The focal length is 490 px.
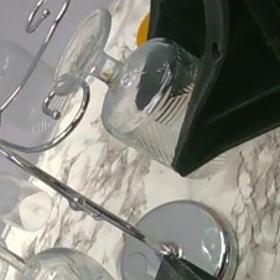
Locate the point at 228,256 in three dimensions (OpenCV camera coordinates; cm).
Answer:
(9.7, 12.9, 55.0)

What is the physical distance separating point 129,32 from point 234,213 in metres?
0.411

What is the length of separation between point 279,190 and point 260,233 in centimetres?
5.3

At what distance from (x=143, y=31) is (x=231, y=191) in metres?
0.212

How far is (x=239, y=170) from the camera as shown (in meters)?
0.613

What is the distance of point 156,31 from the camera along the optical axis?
1.114 feet

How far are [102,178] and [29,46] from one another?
26.5cm

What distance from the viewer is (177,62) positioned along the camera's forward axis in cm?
30.0

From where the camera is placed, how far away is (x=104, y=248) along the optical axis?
2.173 ft

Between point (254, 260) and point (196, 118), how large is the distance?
1.015 feet

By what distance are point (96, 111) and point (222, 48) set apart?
569mm

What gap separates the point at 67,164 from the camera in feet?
2.602

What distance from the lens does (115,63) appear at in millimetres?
304

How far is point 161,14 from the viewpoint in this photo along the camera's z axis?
1.097ft

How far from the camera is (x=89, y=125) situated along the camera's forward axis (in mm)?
809

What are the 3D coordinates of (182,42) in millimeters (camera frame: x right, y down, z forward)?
(27, -64, 350)

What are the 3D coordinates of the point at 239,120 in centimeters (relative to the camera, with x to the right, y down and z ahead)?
(5.5, -1.0, 29.4)

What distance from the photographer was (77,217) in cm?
72.0
